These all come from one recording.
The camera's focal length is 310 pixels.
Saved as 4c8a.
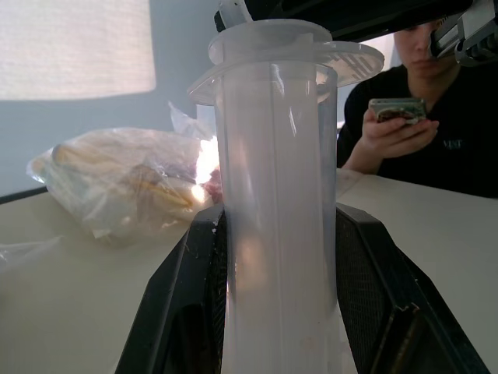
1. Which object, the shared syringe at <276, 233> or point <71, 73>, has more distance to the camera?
Point <71, 73> is further away.
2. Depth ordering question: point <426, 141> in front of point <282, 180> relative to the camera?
No
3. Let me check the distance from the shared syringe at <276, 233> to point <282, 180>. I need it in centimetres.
About 1.5 cm, straight-line.
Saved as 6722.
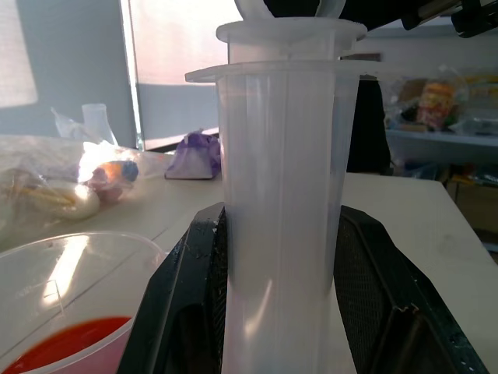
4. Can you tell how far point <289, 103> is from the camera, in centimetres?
It's 7.4 cm away.
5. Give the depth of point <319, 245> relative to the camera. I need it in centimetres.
Estimated at 8.4 cm.
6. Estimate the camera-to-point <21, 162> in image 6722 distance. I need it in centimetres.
Its depth is about 43.6 cm.
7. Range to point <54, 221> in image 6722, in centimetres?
41.5 cm from the camera.
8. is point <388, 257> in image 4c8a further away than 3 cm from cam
Yes
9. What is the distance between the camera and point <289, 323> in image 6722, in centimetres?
Point <289, 323> in image 6722 sits about 9.2 cm away.
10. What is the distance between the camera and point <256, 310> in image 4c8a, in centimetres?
I'd say 9.2 cm.
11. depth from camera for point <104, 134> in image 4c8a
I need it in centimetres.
The depth is 51.2 cm.
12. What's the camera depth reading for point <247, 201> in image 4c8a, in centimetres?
8.8 cm.
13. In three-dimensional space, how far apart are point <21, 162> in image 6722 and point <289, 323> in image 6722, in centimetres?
They're about 48.6 cm apart.
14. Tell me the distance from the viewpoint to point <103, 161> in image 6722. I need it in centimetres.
Depth: 47.9 cm.
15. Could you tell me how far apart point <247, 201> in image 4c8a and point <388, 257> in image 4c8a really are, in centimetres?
Best guess: 3.9 cm.
